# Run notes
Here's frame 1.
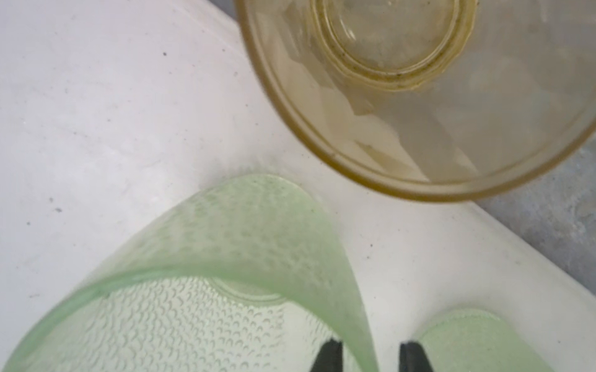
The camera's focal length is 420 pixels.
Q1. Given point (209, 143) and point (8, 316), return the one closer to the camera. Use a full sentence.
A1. Of point (8, 316) and point (209, 143), the one nearer the lens is point (209, 143).

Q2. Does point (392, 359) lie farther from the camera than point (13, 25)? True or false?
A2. True.

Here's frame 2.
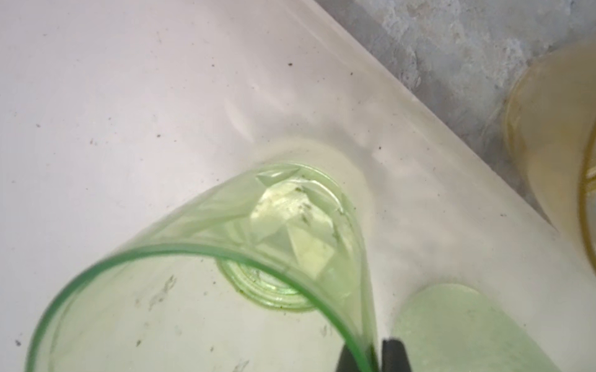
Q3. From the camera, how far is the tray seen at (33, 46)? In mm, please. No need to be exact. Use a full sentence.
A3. The camera sees the tray seen at (33, 46) at a depth of 171 millimeters.

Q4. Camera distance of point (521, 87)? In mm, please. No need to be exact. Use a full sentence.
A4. Seen from the camera, point (521, 87) lies at a depth of 137 millimeters.

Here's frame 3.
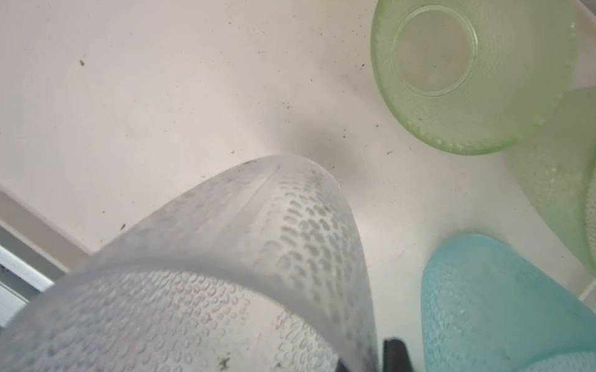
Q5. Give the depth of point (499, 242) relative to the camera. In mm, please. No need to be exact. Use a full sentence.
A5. The range from the camera to point (499, 242) is 223 millimeters.

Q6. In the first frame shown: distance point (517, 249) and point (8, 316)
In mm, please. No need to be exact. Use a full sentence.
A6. Measured in 3D, the distance from point (517, 249) to point (8, 316) is 192 millimeters.

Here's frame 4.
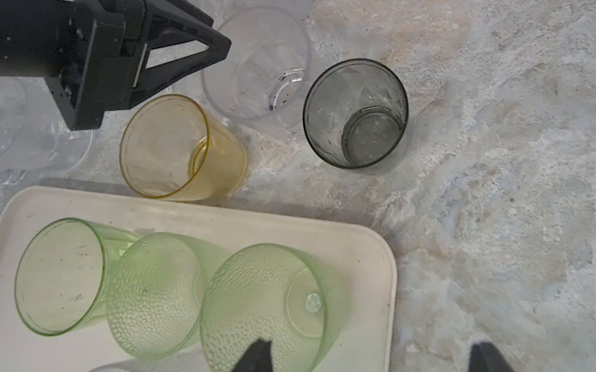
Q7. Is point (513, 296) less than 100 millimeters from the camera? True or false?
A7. False.

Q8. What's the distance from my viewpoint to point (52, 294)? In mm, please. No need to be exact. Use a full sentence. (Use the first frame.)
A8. Measured from the camera, point (52, 294) is 178 millimeters away.

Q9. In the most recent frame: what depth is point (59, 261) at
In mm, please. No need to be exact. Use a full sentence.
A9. Looking through the camera, point (59, 261) is about 344 millimeters away.

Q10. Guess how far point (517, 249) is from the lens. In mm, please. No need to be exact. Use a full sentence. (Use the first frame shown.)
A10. The camera sees point (517, 249) at a depth of 157 millimeters.

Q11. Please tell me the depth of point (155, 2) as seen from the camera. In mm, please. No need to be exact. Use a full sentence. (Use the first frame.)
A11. The distance from the camera to point (155, 2) is 138 millimeters.

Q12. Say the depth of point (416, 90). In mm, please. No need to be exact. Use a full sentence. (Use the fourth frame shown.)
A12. The z-distance from the camera to point (416, 90) is 343 millimeters.

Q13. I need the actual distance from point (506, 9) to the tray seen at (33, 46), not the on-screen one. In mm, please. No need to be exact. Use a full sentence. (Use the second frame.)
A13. distance from point (506, 9) to the tray seen at (33, 46) is roughly 179 millimeters

